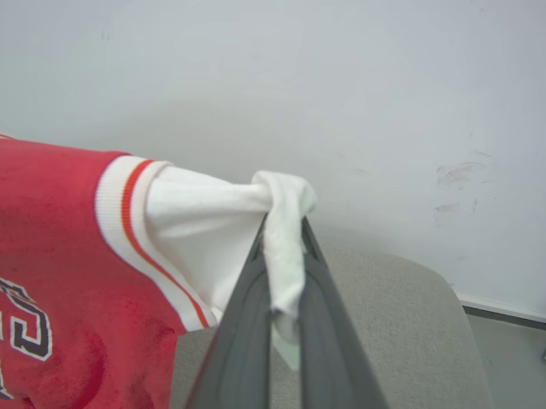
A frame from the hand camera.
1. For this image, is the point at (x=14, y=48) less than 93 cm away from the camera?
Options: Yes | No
Yes
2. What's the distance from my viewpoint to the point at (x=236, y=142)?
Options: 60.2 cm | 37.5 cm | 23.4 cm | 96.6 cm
60.2 cm
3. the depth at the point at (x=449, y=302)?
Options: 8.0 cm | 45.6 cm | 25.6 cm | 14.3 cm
45.6 cm
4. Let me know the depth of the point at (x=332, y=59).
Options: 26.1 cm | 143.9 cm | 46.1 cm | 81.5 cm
46.1 cm
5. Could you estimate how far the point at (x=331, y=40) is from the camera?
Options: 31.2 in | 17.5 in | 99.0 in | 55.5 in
17.5 in
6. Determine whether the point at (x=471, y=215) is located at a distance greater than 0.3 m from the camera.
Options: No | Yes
Yes
